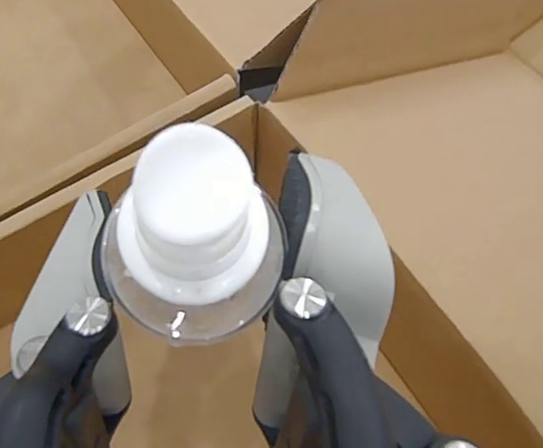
(1) The point at [415, 13] — depth?
a: 503 mm
b: 244 mm
Solution: b
(2) What's the depth of the point at [377, 371] in this frame?
a: 382 mm
b: 233 mm
c: 142 mm
d: 87 mm
Solution: b
(3) Do you think the point at [115, 87] or the point at [109, 172] is closer to the camera?
a: the point at [115, 87]
b: the point at [109, 172]
Solution: b
(4) Distance of the point at [336, 392] from the lens?
a: 35 mm
b: 112 mm
c: 52 mm
d: 76 mm
Solution: d
(5) What depth does the camera see the point at [442, 411] at?
a: 401 mm
b: 212 mm
Solution: b
(6) the depth at the point at [451, 135]?
a: 506 mm
b: 245 mm
Solution: b
